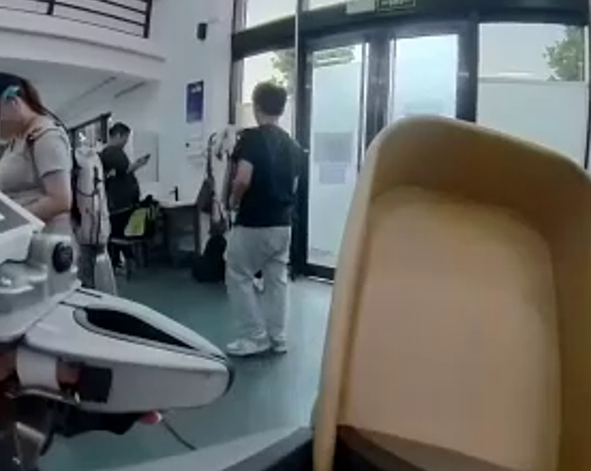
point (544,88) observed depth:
1988 mm
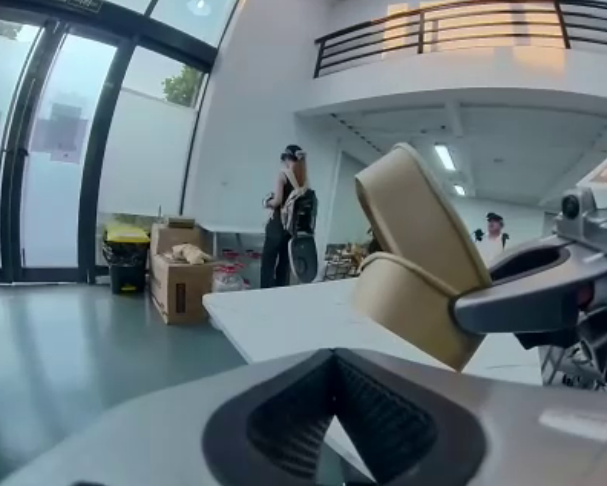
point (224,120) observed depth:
2333 mm
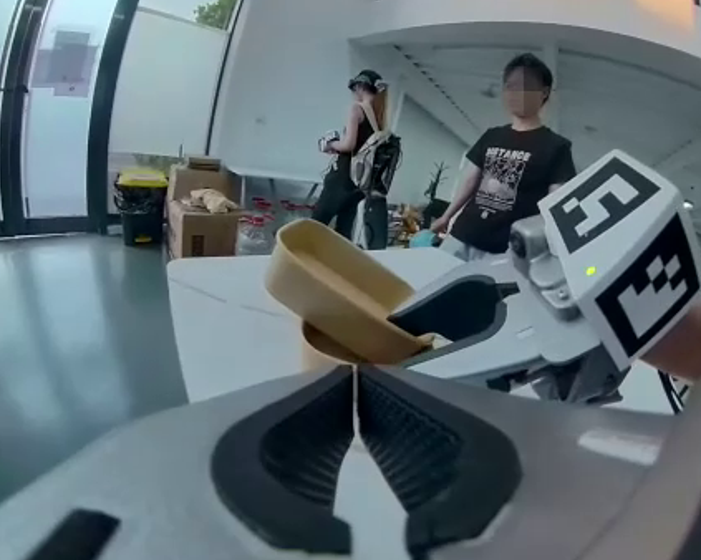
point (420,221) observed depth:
4566 mm
